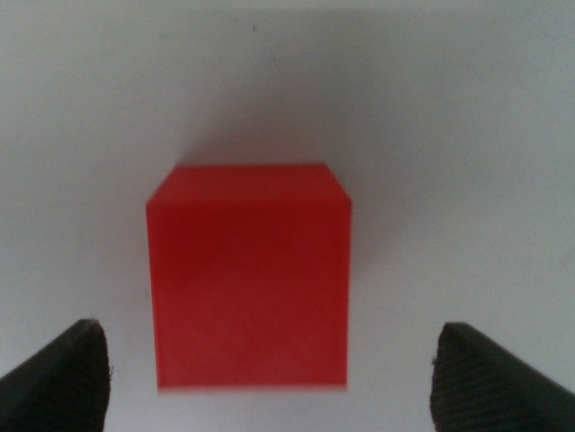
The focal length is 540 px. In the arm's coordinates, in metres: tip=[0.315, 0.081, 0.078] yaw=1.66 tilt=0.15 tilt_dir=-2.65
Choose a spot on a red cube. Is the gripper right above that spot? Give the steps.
Red cube: pixel (250, 276)
Where the gripper would land: (273, 316)
Error right in the image ≈ -0.005 m
Error up in the image ≈ 0.010 m
Image right, in the arm's axes = (cos(yaw), sin(yaw)) = (cos(1.66), sin(1.66)) = (-0.089, 0.996)
Image up, in the arm's axes = (-sin(yaw), cos(yaw)) = (-0.996, -0.089)
Move = error right · image right + error up · image up = -0.005 · (-0.089, 0.996) + 0.010 · (-0.996, -0.089) = (-0.010, -0.006) m
New position = tip + move = (0.315, 0.081) + (-0.010, -0.006) = (0.305, 0.075) m
Length of the move = √((-0.010)² + (-0.006)²) = 0.012 m
Lined up (within 0.02 m)? 0.012 < 0.02, so yes
